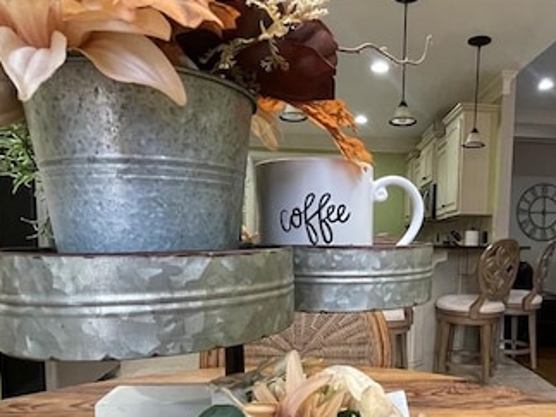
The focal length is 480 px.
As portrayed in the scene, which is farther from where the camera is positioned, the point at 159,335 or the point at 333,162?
the point at 333,162

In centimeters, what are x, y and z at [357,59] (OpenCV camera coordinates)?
(65, -112, 388)

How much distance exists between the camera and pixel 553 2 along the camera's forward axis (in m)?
2.78

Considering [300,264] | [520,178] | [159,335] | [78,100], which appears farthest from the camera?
[520,178]

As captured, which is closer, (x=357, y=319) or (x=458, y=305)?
(x=357, y=319)

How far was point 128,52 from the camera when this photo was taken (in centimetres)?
30

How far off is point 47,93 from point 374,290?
0.87ft

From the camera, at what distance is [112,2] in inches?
11.5

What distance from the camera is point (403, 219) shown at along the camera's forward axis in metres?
6.66

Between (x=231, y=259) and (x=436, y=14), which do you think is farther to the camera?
(x=436, y=14)

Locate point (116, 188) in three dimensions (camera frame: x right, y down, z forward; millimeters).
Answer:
(-98, -9, 335)

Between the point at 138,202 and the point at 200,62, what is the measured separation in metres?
0.11

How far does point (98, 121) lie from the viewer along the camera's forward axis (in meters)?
0.33

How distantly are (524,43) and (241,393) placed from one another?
3.74 m

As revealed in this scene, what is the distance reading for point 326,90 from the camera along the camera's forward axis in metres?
0.43

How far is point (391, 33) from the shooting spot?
11.3 feet

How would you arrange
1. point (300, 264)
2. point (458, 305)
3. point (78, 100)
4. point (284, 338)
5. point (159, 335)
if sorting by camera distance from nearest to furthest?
point (159, 335) < point (78, 100) < point (300, 264) < point (284, 338) < point (458, 305)

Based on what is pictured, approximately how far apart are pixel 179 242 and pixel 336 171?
18cm

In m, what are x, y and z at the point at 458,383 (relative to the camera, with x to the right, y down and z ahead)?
(0.39, 0.38, 0.95)

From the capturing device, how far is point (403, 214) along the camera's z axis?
6638 mm

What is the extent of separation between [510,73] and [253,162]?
4.02 meters

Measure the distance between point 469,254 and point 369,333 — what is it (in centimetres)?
268

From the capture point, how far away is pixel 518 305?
3.42 metres
